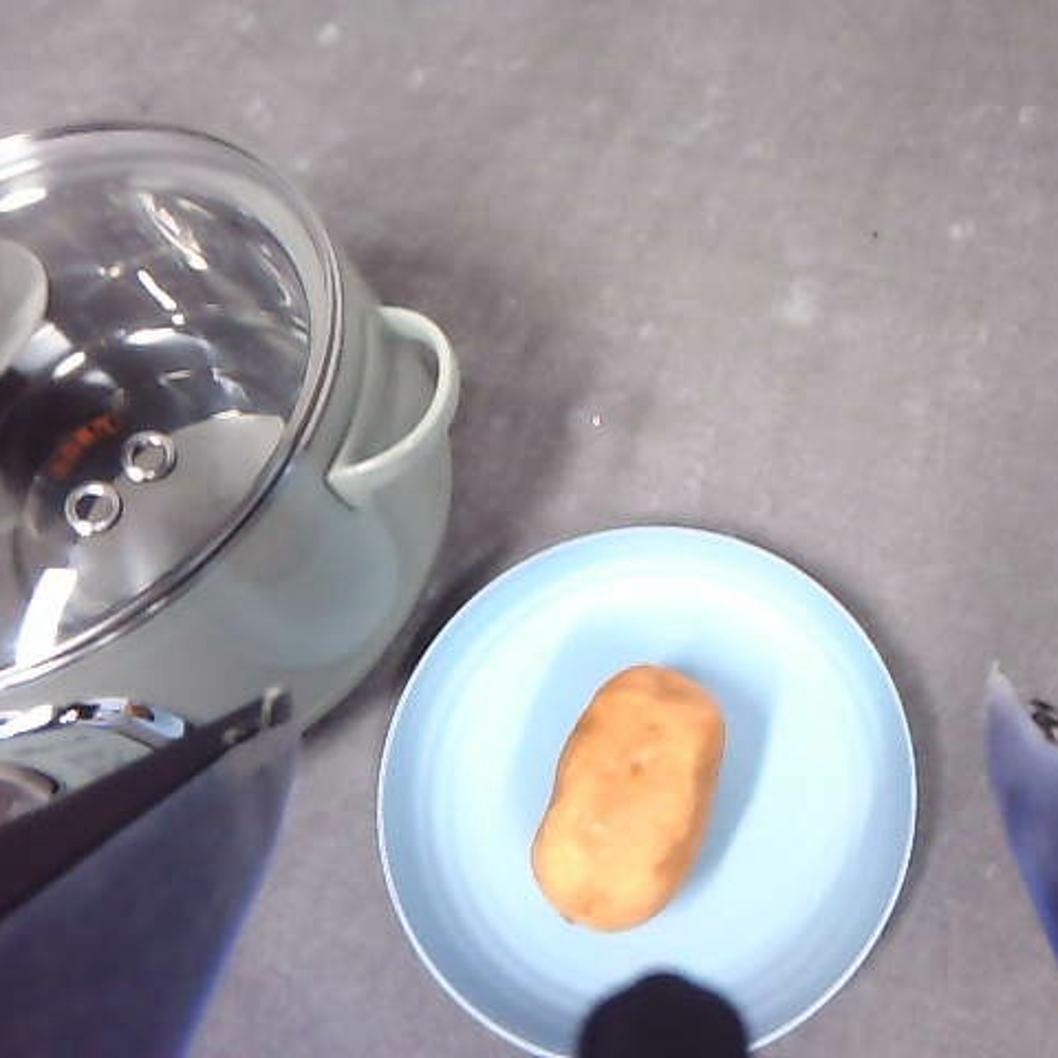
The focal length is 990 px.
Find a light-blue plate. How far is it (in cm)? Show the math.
Location: (779, 913)
Edges: (378, 803), (913, 774)
Size in pixels = √((913 − 378)² + (803 − 774)²) = 536 px
Actual size ≈ 19.9 cm
Depth = focal length × actual size ÷ size in pixels = 990 × 19.9 ÷ 536 = 36.8 cm
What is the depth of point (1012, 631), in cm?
39.6
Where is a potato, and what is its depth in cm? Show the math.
Location: (622, 827)
Edges: (591, 926), (672, 670)
Size in pixels = √((672 − 591)² + (926 − 670)²) = 269 px
Actual size ≈ 9.1 cm
Depth = focal length × actual size ÷ size in pixels = 990 × 9.1 ÷ 269 = 33.5 cm
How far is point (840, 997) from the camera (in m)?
0.35
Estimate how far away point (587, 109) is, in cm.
56.1
